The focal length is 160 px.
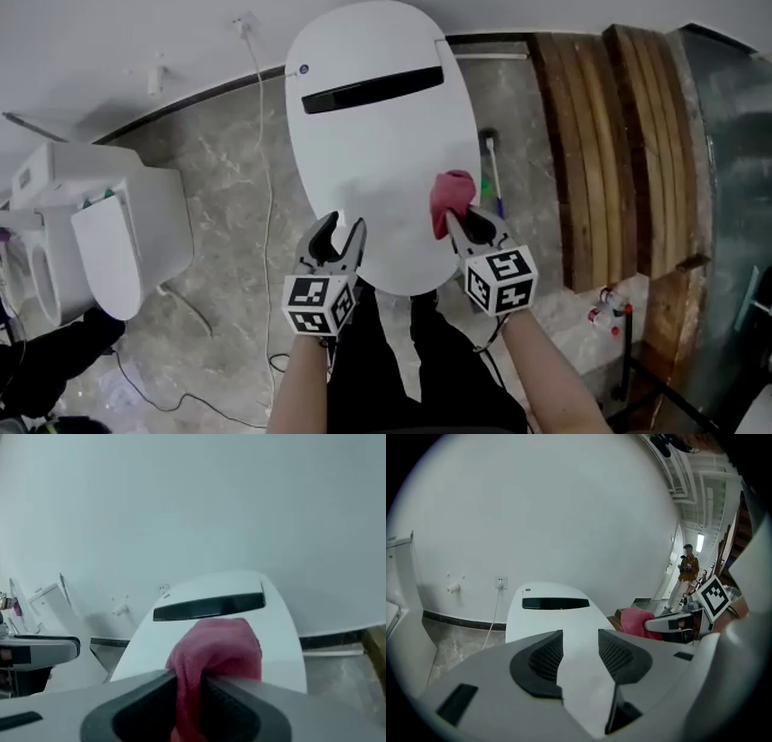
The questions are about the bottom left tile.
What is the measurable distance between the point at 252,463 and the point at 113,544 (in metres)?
0.723

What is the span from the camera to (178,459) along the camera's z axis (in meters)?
0.507

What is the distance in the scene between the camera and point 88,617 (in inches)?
47.93

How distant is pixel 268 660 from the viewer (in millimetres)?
235

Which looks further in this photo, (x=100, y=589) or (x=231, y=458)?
(x=100, y=589)

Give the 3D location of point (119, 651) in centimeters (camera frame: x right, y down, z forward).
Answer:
(-61.0, 52.5, 121.8)

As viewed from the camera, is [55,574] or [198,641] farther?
[55,574]

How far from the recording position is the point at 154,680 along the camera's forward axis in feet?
0.273

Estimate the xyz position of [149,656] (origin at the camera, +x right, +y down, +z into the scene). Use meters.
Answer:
(-0.096, 0.153, 0.335)

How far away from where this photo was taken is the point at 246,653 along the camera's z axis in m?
0.105

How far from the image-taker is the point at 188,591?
483mm

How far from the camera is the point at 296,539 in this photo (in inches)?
20.16

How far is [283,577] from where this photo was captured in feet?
1.924

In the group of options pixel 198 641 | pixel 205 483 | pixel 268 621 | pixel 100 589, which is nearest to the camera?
pixel 198 641

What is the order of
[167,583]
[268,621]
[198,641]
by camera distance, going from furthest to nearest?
[167,583]
[268,621]
[198,641]

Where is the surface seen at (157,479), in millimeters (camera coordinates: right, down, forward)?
(-139, -434, 567)

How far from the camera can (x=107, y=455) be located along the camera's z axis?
0.568 m

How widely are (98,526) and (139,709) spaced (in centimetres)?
93.1

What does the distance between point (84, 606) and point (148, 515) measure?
0.961 meters

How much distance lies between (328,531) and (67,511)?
1306 mm

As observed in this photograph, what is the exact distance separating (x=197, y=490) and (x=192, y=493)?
2.2 centimetres

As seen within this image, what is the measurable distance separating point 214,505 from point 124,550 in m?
0.497

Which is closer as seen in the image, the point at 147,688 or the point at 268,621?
the point at 147,688
